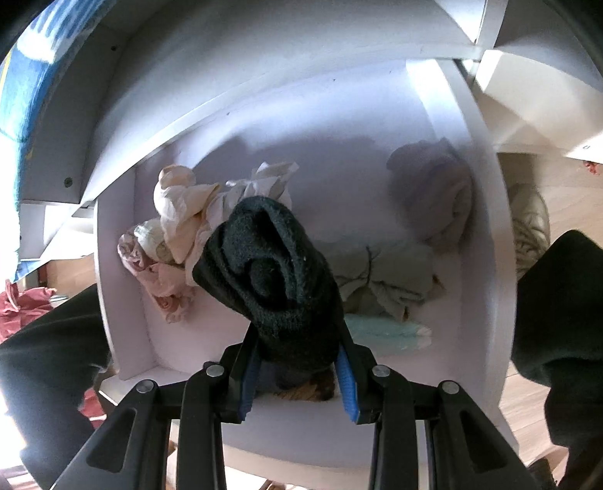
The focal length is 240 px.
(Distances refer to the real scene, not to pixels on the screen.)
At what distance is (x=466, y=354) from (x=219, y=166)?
1.043 ft

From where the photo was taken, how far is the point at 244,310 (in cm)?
9.5

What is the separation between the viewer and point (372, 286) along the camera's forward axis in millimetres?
184

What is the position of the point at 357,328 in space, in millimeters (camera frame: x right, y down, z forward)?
(48, 70, 190)

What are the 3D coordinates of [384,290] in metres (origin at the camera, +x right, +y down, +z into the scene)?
(0.067, 0.036, 0.183)

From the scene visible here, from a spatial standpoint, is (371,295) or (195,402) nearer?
(195,402)

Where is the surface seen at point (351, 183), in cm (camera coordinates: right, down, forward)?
(4.5, -5.5, 20.8)

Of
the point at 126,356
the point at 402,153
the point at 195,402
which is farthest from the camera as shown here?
the point at 126,356

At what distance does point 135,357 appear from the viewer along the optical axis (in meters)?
0.266

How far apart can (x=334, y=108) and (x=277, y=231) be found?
0.595 ft

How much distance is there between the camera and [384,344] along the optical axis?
18.3 cm

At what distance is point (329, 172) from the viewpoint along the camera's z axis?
214 millimetres

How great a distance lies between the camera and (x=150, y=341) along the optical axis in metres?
0.297

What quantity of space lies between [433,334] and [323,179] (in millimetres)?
173

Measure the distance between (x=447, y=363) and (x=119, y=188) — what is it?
46.6 cm

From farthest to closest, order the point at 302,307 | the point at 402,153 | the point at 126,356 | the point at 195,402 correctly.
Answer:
the point at 126,356, the point at 402,153, the point at 302,307, the point at 195,402

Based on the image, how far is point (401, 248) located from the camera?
0.179 meters

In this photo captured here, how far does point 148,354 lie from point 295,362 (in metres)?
0.323

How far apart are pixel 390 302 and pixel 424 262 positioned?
0.139 feet

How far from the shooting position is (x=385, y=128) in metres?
0.197

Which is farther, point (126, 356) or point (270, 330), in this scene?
point (126, 356)

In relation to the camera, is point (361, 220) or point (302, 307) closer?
point (302, 307)

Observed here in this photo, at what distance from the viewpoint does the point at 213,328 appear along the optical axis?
9.99 inches
